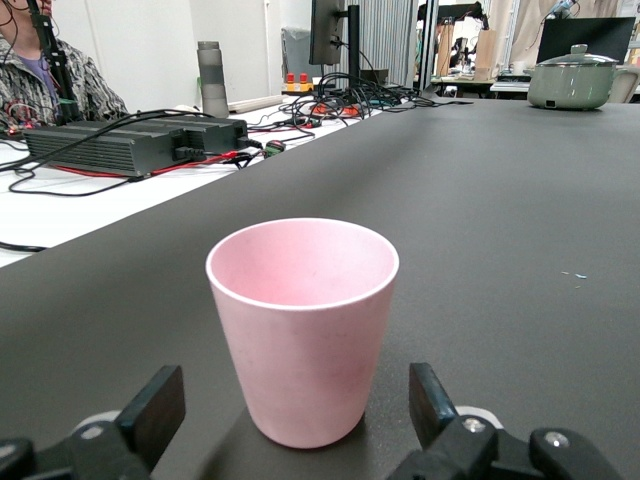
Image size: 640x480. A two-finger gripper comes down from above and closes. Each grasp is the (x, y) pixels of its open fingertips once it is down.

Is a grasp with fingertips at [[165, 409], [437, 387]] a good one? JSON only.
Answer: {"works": false, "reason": "slips"}

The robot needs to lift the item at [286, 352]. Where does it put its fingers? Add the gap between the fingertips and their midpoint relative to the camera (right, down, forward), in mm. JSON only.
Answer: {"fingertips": [[197, 320], [408, 311]], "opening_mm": 90, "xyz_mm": [-8, 31, 165]}

